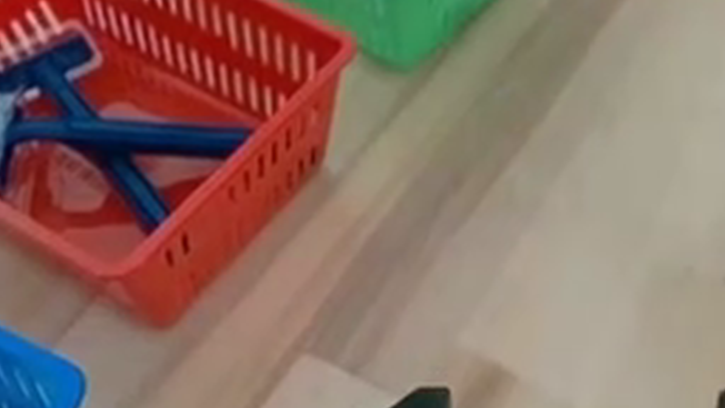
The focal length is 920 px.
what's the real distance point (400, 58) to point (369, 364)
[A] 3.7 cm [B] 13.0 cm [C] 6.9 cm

B

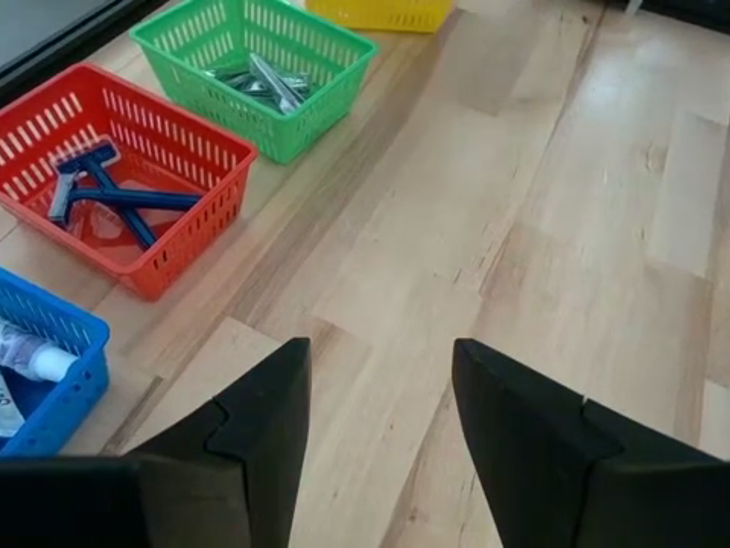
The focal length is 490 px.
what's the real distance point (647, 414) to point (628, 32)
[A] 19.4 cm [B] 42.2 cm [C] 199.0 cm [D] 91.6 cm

B

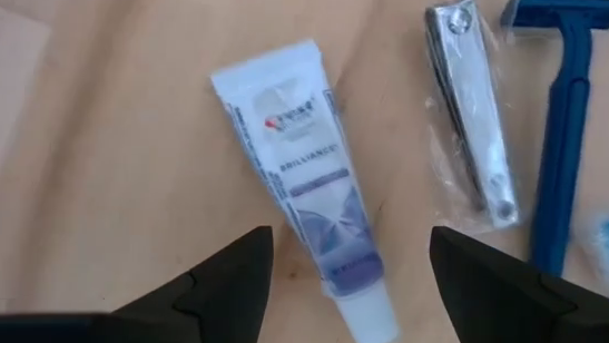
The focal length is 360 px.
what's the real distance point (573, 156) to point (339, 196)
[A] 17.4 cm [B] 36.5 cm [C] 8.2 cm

C

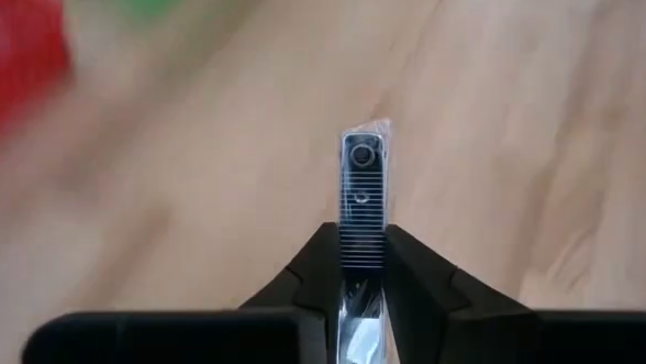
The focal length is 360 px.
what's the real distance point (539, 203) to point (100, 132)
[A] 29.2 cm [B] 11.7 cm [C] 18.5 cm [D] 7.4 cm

A

